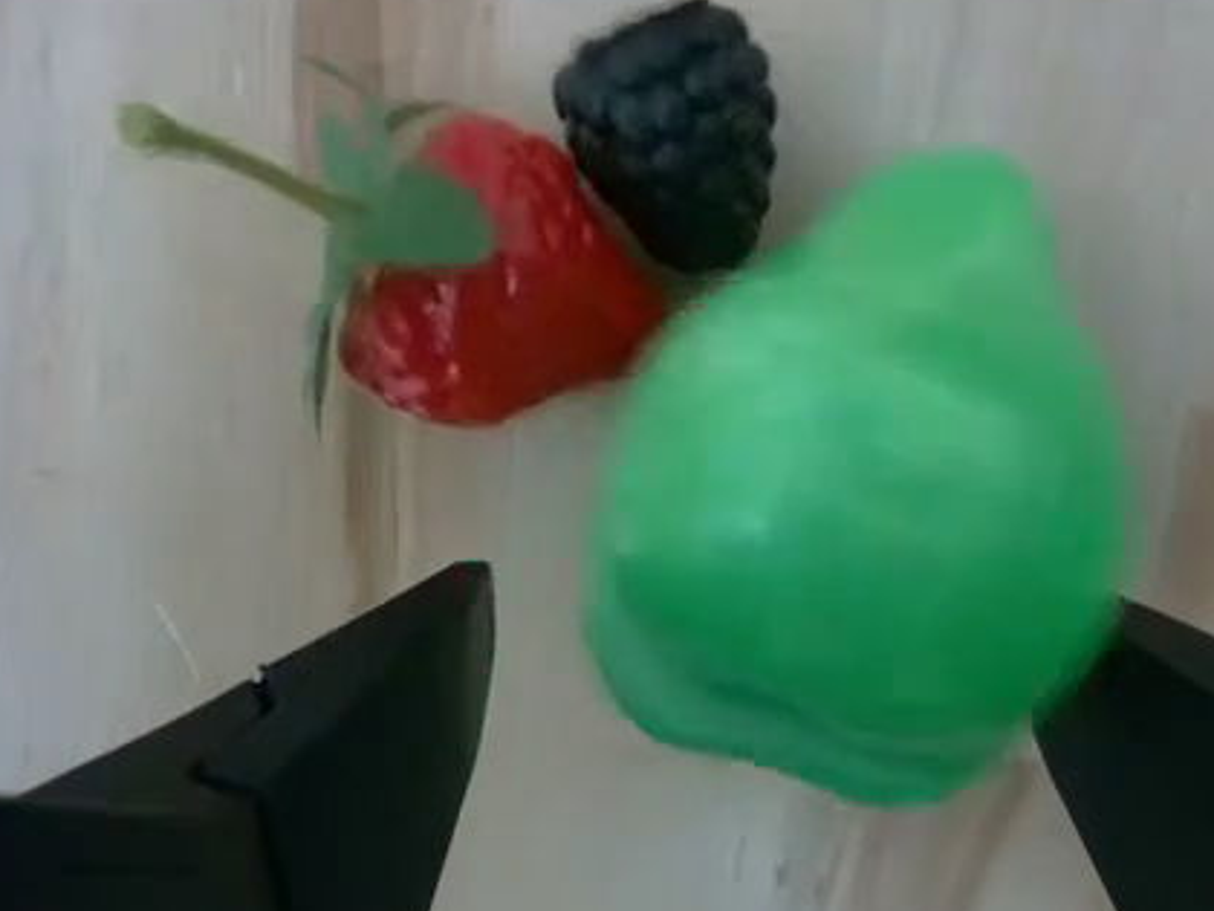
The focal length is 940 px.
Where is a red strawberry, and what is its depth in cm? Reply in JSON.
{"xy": [478, 339], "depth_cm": 9.4}
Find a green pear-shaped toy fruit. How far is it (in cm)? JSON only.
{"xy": [857, 536], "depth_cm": 7.2}
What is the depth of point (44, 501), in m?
0.119
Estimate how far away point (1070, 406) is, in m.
0.077
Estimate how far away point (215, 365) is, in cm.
11.6
